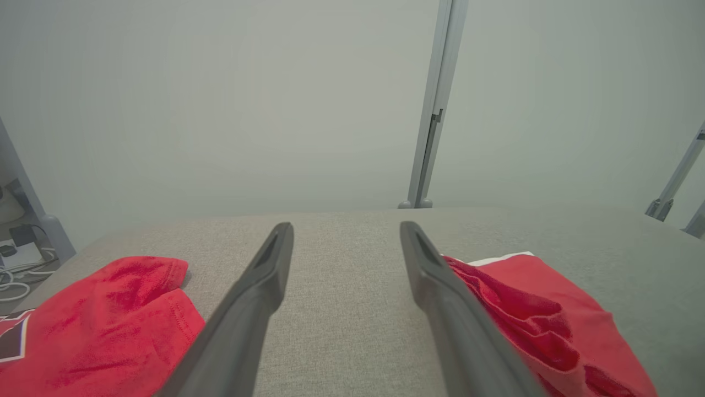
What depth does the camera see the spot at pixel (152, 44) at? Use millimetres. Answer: ~532 millimetres.
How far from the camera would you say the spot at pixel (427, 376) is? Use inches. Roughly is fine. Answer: ~9 inches.
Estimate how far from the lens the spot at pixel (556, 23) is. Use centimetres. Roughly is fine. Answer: ~64 centimetres.
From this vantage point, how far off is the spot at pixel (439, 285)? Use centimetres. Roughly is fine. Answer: ~7 centimetres.
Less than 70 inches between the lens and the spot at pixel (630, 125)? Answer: Yes.
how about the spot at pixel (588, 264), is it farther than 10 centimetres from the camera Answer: Yes.
